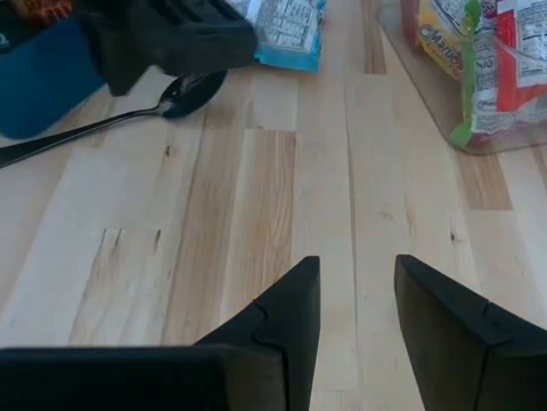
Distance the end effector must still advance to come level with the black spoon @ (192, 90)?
0.220 m
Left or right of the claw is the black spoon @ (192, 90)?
left
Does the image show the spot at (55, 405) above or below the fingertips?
below
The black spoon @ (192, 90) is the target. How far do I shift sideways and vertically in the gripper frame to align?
left: 0.124 m, then up: 0.043 m
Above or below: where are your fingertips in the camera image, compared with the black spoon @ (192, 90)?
below
